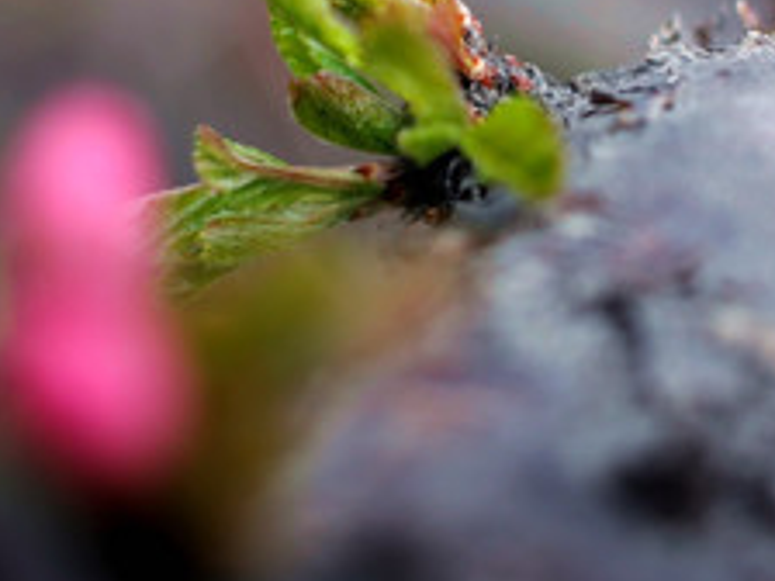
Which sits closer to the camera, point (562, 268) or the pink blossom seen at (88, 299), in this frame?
The pink blossom seen at (88, 299) is closer to the camera.

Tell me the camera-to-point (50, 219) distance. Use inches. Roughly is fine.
Maybe 4 inches.

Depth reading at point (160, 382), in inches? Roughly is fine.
4 inches.

